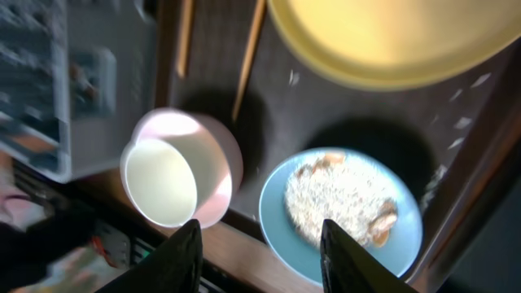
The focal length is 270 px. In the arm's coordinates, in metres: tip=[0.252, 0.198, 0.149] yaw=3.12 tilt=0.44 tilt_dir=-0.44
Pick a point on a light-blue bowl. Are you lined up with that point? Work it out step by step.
Light-blue bowl: pixel (295, 252)
Going straight down, the gripper lands at: (325, 149)
Offset right in the image ≈ -0.019 m
Offset up in the image ≈ -0.099 m
Image right, in the arm's axes = (cos(yaw), sin(yaw)) = (cos(3.12), sin(3.12)) = (-1.000, 0.022)
Image up, in the arm's axes = (-sin(yaw), cos(yaw)) = (-0.022, -1.000)
Move = offset right × image right + offset up × image up = -0.019 × (-1.000, 0.022) + (-0.099) × (-0.022, -1.000) = (0.021, 0.099) m
Target = tip + move = (0.252, 0.198) + (0.021, 0.099) = (0.273, 0.297) m
Distance to move = √(0.021² + 0.099²) = 0.101 m
Lined up (within 0.02 m)? 0.101 ≥ 0.02, so no
